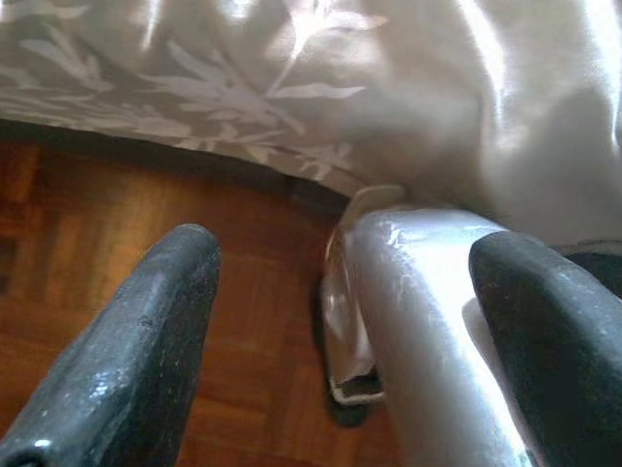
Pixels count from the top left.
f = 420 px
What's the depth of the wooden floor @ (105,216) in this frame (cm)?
roughly 59.1 cm
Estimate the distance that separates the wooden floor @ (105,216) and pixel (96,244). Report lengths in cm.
roughly 4.1 cm
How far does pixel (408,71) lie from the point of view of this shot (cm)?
roughly 16.1 cm
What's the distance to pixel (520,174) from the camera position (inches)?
roughly 7.3 in
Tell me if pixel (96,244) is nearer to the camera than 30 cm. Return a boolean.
false
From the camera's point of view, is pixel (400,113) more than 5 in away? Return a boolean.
true
